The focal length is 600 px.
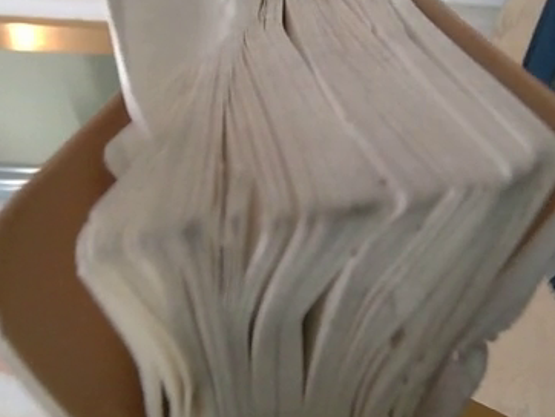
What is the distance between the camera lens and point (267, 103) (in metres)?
0.062

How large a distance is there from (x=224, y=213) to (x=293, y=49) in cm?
2.3

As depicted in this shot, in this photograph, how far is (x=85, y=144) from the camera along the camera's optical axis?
0.218 feet

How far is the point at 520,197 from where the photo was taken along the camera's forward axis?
0.055 metres

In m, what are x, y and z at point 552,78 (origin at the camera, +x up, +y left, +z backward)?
(0.074, -0.157, -0.332)

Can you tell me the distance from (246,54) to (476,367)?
42 mm

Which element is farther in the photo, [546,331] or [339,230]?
[546,331]

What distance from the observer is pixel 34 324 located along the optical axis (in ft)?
0.183

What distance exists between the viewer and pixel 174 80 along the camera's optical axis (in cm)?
7.0

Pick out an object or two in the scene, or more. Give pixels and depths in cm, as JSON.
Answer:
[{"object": "fanned pages", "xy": [322, 193], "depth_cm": 5.4}]

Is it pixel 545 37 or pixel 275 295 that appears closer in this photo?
pixel 275 295

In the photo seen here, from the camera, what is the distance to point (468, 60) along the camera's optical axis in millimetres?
64

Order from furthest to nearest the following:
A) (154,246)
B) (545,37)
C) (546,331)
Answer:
(546,331)
(545,37)
(154,246)

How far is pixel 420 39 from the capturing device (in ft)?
0.217

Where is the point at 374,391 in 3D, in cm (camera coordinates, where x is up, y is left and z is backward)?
(-1.7, -0.9, -5.8)

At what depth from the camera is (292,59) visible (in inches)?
2.58
